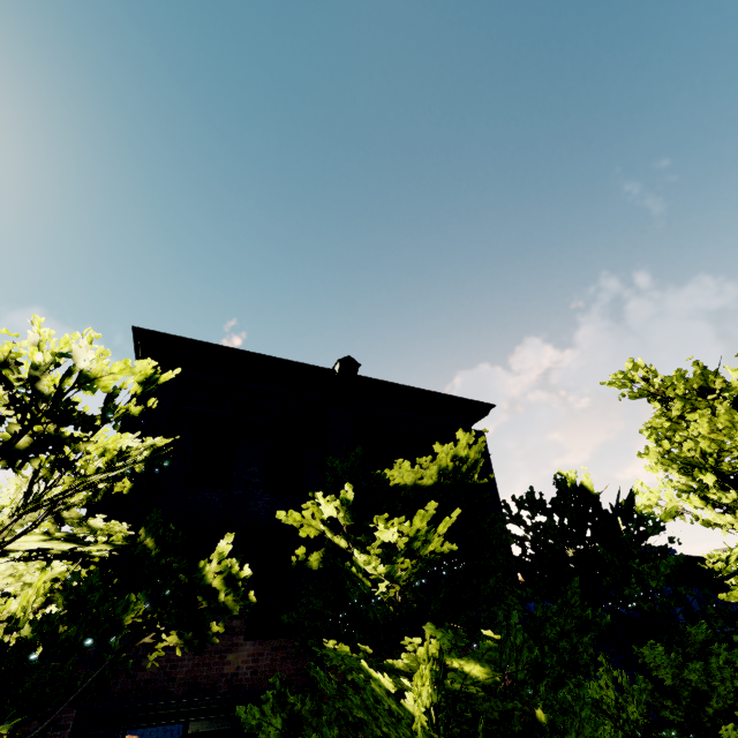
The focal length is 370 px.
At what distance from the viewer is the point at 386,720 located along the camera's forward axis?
437 cm

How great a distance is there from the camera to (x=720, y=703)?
641cm

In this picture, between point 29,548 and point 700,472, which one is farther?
point 700,472

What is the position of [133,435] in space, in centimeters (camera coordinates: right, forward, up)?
(-498, 780, -140)

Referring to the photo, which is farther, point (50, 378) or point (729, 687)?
point (729, 687)

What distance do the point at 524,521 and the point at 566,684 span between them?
5.09m

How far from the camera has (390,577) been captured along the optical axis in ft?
15.2

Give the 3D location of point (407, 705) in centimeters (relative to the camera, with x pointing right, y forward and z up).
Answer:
(42, 399, -363)

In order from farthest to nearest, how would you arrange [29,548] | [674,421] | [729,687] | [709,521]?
1. [709,521]
2. [674,421]
3. [729,687]
4. [29,548]

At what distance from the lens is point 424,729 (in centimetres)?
393

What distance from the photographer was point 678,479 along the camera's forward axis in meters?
15.5

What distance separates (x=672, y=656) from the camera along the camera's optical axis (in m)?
6.50

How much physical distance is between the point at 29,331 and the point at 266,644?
7.27 meters

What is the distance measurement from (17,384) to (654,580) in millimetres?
11034

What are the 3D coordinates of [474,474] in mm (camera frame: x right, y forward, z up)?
(2066, 7227, -2066)

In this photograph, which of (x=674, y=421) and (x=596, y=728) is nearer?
(x=596, y=728)

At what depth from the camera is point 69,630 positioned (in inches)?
164

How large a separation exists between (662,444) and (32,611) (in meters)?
18.1

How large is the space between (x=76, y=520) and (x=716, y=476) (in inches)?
732

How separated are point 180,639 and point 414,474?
154 inches

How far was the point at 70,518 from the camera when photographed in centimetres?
654

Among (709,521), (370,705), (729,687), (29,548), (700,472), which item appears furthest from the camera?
(709,521)

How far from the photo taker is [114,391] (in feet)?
17.4
